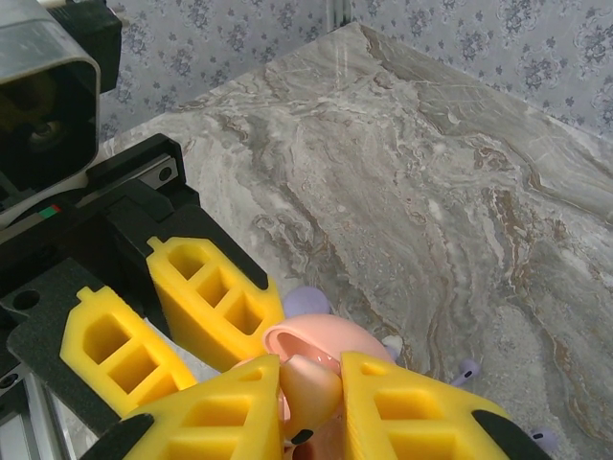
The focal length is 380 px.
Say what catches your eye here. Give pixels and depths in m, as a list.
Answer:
- small lilac stemmed earbud (466, 370): 0.333 m

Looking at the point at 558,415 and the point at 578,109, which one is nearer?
the point at 558,415

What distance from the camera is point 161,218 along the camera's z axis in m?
0.121

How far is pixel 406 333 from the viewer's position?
37.1 centimetres

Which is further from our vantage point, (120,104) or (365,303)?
(120,104)

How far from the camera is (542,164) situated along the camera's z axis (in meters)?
0.485

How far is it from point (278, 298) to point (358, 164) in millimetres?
416

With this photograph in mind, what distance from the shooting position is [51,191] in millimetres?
120

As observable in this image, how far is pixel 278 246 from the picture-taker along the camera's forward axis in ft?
1.465

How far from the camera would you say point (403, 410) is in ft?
0.237

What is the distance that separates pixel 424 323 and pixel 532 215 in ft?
0.643

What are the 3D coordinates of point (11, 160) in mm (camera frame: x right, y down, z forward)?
(-66, -16, 82)

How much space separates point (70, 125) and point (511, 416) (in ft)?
1.235

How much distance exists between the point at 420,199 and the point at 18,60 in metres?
0.447

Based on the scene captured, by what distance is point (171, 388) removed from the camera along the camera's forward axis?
100 millimetres

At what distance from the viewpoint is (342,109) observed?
0.589m

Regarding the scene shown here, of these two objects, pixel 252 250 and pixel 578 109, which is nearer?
pixel 252 250

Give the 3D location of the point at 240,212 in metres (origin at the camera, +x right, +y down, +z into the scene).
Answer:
(-0.086, -0.023, 0.484)
